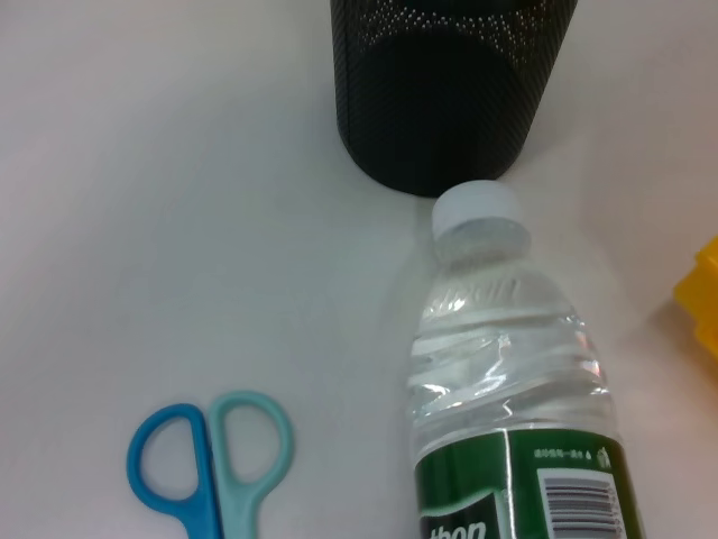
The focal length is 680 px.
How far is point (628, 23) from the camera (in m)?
0.302
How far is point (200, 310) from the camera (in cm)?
24.4
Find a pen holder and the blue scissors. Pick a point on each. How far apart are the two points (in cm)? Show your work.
Pen holder: at (449, 102), depth ≈ 21.3 cm
Blue scissors: at (213, 459), depth ≈ 22.0 cm
Offset across the image ≈ 13.6 cm
Depth offset = 22.0 - 21.3 = 0.7 cm
Straight-line distance = √(offset across the image² + depth offset²) = √(13.6² + 0.7²) = 13.6 cm
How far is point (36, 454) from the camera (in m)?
0.223
